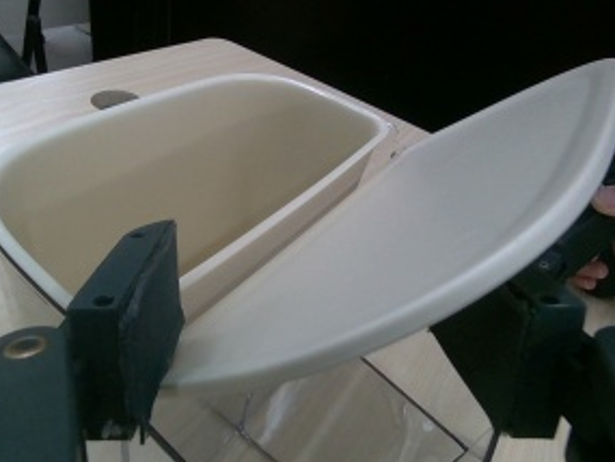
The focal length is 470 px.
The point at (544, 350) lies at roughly 0.078 m from the camera.
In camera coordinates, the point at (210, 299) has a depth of 0.109 m.
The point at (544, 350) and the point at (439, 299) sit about 0.019 m from each other.
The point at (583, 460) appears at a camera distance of 0.073 m.
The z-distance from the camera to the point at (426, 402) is 0.273 m.
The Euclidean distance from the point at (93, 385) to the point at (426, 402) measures 0.239 m.
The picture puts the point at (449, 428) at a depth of 0.267 m.
